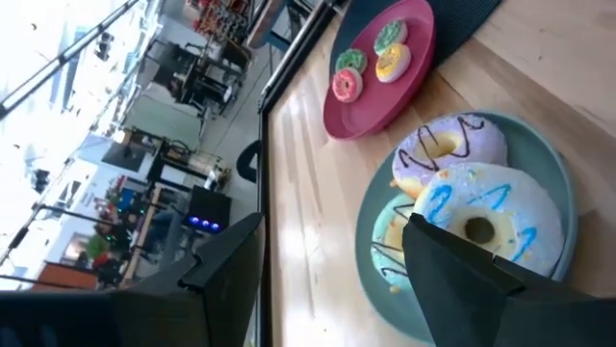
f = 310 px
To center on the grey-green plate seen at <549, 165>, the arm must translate right.
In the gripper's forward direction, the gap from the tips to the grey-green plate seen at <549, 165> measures 9.2 cm.
